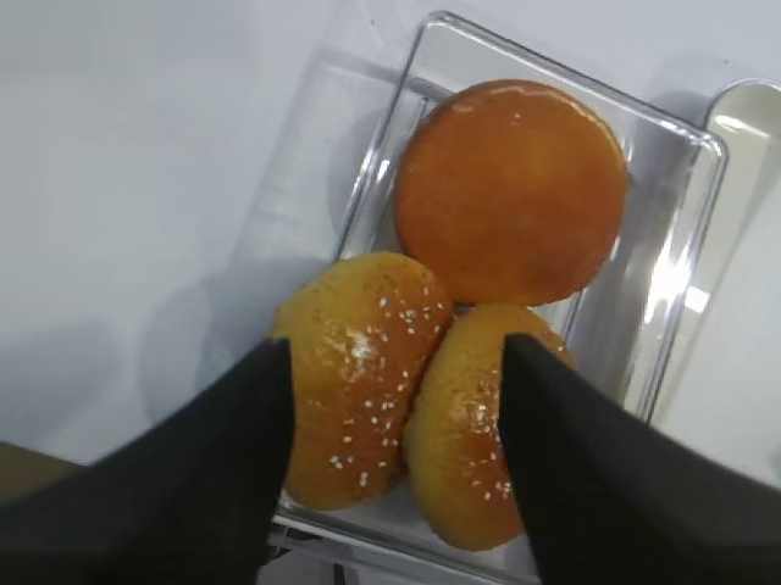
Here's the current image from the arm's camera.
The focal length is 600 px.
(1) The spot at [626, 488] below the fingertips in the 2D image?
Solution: Yes.
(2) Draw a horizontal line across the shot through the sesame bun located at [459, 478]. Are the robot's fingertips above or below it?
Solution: Above.
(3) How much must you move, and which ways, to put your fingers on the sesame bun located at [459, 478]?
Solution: Right by 2.2 centimetres / down by 6.6 centimetres / forward by 5.5 centimetres.
